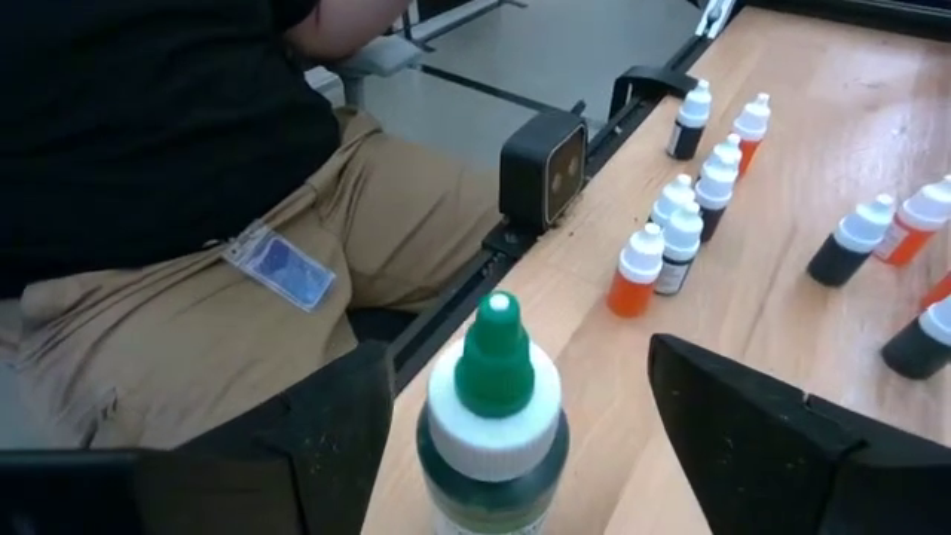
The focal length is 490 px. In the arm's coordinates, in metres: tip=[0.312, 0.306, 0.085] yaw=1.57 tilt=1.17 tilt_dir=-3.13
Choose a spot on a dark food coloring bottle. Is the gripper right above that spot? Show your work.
Dark food coloring bottle: pixel (850, 244)
Going straight down, the gripper lands at: (518, 504)
Error right in the image ≈ 0.161 m
Error up in the image ≈ 0.104 m
Image right, in the arm's axes = (cos(yaw), sin(yaw)) = (cos(1.57), sin(1.57)) = (0.001, 1.000)
Image up, in the arm's axes = (-sin(yaw), cos(yaw)) = (-1.000, 0.001)
Move = error right · image right + error up · image up = 0.161 · (0.001, 1.000) + 0.104 · (-1.000, 0.001) = (-0.104, 0.161) m
Goal = tip + move = (0.312, 0.306) + (-0.104, 0.161) = (0.208, 0.467) m
Distance to move = √((-0.104)² + 0.161²) = 0.192 m
Lined up (within 0.02 m)? 0.192 ≥ 0.02, so no
